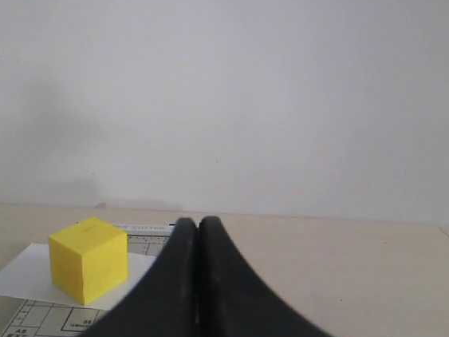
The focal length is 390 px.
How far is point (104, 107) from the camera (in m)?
0.68
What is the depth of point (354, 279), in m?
0.53
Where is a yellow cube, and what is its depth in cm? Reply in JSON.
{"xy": [88, 250], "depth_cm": 41.0}
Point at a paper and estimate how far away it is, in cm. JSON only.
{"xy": [25, 279], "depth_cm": 46.1}
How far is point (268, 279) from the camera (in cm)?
52.9
